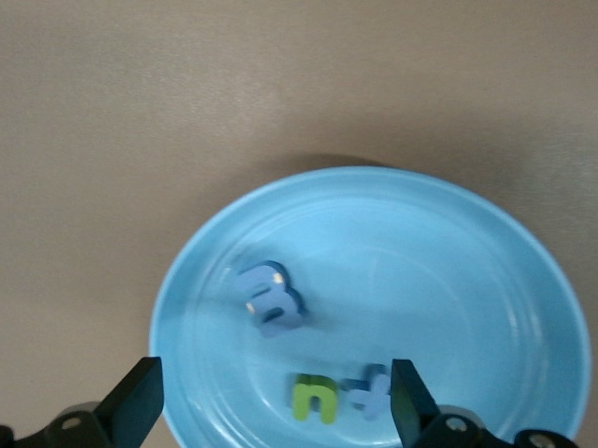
Distance of pixel x=277, y=226 from the lens?
182 mm, roughly.
Distance of pixel x=4, y=111 from the lens?
196 mm, roughly.
Distance of pixel x=438, y=229 from the lens?
171 mm, roughly.
Distance of pixel x=575, y=110 from the lens?
165 mm, roughly.
Distance of pixel x=258, y=248 from the lens?
187 mm, roughly.
Distance of pixel x=462, y=65 from the lens?
166 mm, roughly.
